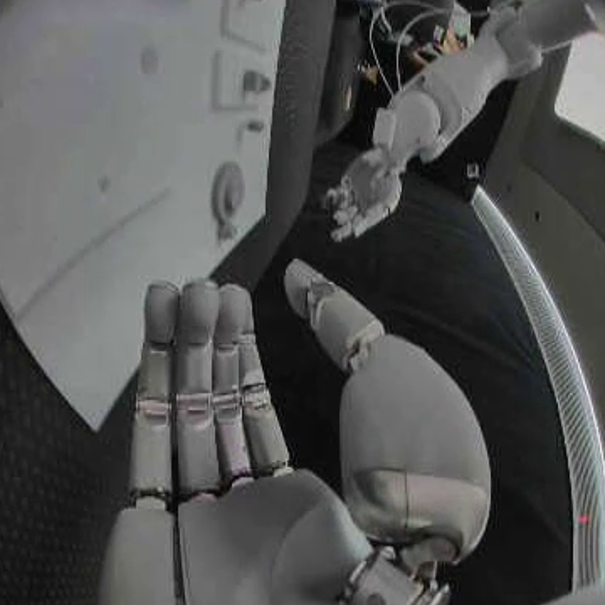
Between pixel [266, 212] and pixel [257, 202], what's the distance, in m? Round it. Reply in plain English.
The straight-line distance between pixel [266, 212] and pixel [257, 202] is 0.06 metres.
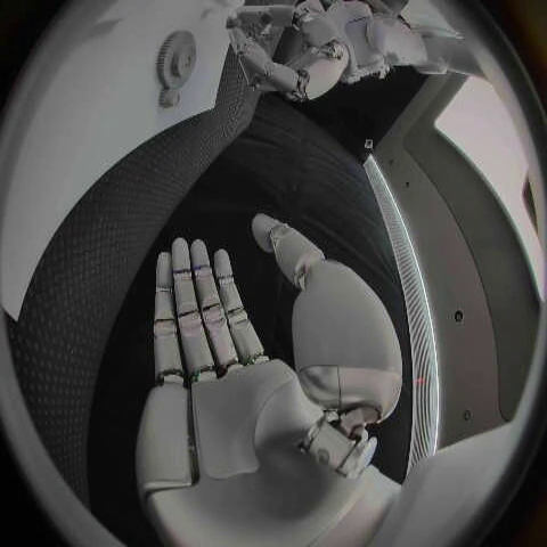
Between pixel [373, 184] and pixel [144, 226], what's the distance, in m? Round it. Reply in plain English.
The straight-line distance between pixel [373, 184] and pixel [144, 226] is 2.74 metres.
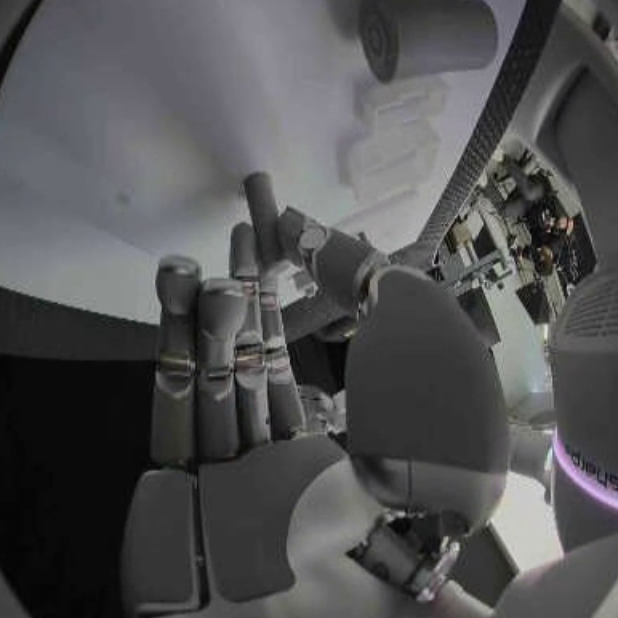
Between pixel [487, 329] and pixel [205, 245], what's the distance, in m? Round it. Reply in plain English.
The straight-line distance between pixel [487, 329] and pixel [205, 245] is 1.45 metres.
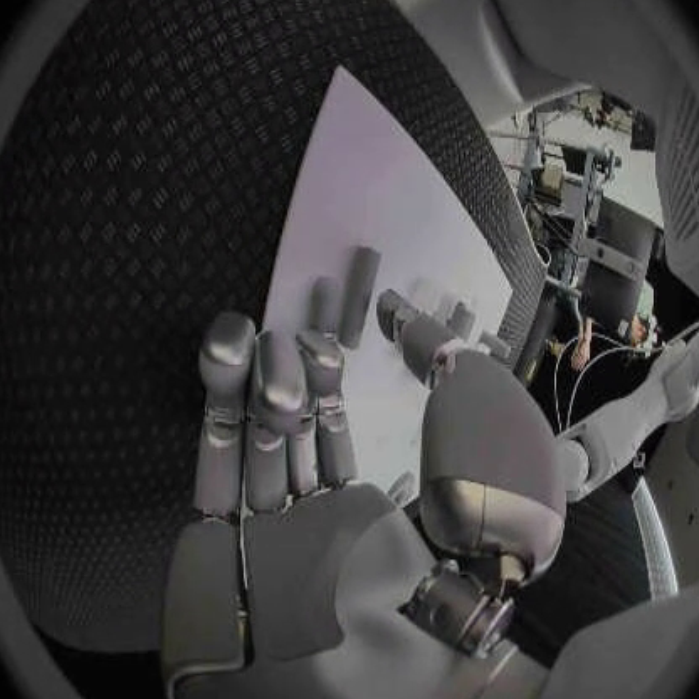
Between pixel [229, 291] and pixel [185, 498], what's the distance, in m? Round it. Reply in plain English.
The straight-line distance between pixel [229, 291] and pixel [185, 498] is 0.13 metres.
